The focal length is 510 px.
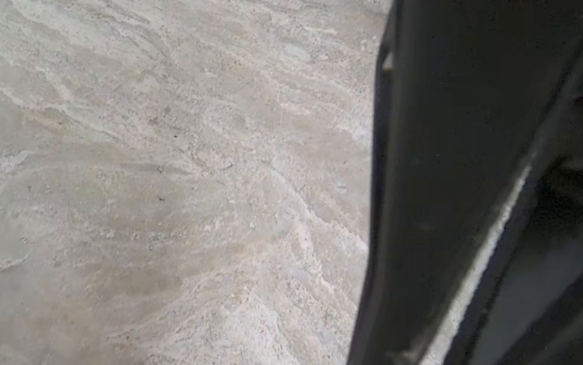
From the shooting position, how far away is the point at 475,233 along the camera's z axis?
72mm

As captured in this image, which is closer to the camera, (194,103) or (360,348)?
(360,348)

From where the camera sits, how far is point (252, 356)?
25.9 cm

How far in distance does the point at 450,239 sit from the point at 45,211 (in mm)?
285

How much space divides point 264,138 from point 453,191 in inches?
11.30

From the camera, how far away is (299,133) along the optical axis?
0.359m

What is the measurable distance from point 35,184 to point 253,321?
16.6cm

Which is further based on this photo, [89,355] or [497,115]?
[89,355]

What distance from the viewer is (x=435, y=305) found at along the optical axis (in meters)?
0.077

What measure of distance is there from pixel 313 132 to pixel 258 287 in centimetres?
12.0

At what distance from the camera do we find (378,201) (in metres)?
0.083

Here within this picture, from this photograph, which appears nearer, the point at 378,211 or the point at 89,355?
the point at 378,211

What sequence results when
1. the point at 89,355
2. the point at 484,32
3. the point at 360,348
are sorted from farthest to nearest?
the point at 89,355 > the point at 360,348 > the point at 484,32

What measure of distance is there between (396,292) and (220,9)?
39.3 centimetres

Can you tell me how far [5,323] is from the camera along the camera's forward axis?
0.818ft

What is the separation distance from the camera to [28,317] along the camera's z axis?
0.254 meters

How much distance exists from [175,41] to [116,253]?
186 mm

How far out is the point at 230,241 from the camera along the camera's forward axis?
0.300m

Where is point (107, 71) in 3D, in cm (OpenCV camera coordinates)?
(-14.3, -7.8, 37.7)

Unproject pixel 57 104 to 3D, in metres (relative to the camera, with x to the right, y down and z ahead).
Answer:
(-0.173, -0.053, 0.352)

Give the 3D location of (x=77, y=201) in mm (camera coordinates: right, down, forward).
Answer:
(-138, 11, 304)

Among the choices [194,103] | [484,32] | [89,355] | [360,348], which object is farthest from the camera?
[194,103]

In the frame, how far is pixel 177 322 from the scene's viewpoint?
26.5cm
